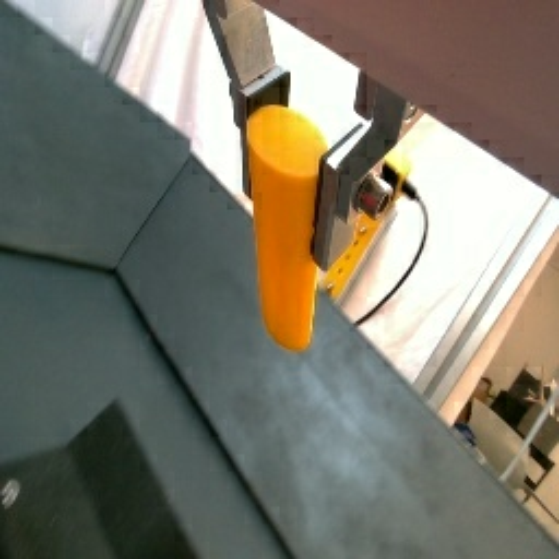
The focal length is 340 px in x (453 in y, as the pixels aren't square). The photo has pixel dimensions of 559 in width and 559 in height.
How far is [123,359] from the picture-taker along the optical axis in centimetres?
36.5

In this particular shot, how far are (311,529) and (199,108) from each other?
0.63 metres

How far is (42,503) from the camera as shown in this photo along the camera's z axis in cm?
21.0

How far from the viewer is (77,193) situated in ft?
1.39

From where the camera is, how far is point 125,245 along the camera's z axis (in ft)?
1.58

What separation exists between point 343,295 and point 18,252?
42.2 cm

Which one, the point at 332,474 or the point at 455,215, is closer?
the point at 332,474

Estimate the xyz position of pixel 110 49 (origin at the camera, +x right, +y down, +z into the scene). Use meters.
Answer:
(-0.410, -0.440, 0.853)

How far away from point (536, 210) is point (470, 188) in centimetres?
8.7

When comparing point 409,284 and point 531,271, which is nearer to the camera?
point 531,271

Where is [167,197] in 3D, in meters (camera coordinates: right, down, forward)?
(-0.168, -0.101, 0.543)

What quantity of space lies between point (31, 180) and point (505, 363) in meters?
4.08

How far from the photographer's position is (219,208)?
0.54 m

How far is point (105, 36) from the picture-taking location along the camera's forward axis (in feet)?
2.83

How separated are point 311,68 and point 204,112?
234 millimetres

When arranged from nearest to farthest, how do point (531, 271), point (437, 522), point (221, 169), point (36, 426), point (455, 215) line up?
point (36, 426) → point (437, 522) → point (531, 271) → point (455, 215) → point (221, 169)

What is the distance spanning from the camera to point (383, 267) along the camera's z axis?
21.23 inches

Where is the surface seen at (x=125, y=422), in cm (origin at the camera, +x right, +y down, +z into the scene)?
(-11.0, 7.9, 25.4)

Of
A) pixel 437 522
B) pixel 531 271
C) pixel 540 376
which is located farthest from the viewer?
pixel 540 376

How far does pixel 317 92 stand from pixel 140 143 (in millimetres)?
311

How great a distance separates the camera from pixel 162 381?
384 mm

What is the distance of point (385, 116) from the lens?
0.10 metres

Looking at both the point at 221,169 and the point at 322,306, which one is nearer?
the point at 322,306
